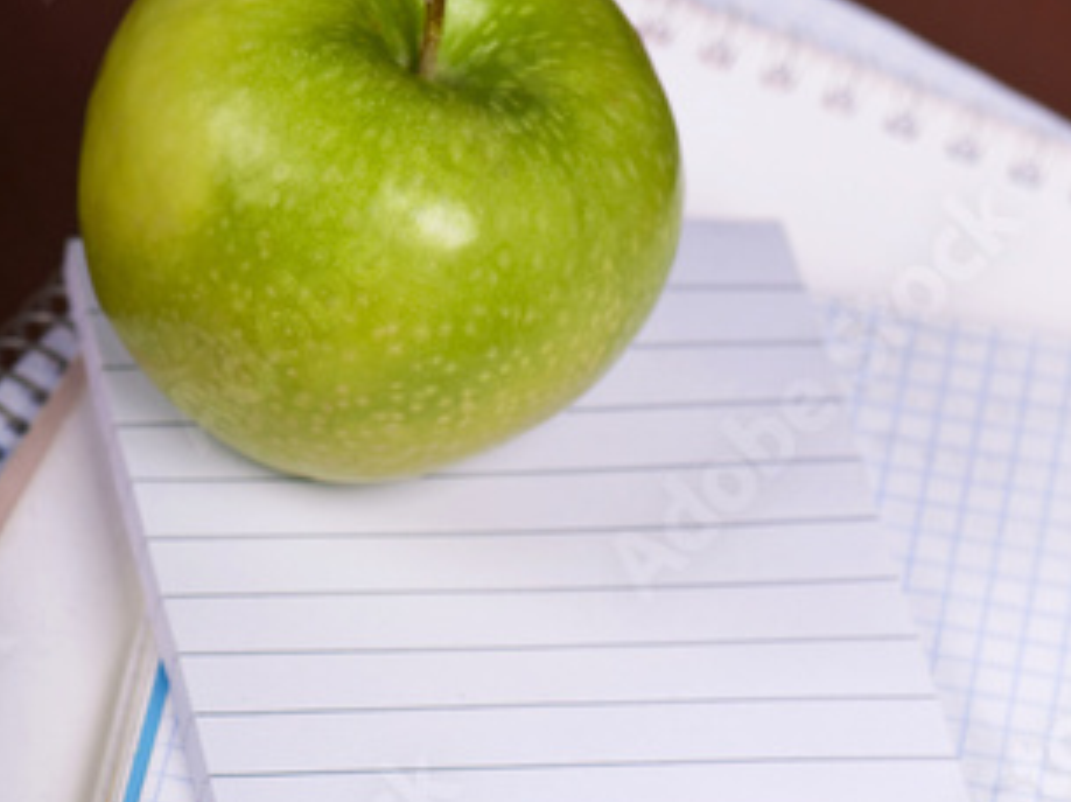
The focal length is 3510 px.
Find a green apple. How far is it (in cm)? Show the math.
Pixel: (376, 176)
Edge pixels: (96, 267), (656, 85)
Size in the image = sqrt((656 - 96)**2 + (267 - 85)**2) = 589 px
Physical size ~ 7.6 cm
Distance from the camera = focal length * physical size / size in the image = 3510 * 7.6 / 589 = 45.3 cm
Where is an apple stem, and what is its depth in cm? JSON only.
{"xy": [435, 1], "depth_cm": 44.7}
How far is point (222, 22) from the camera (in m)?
0.445
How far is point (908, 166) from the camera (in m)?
0.549
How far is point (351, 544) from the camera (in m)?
0.479
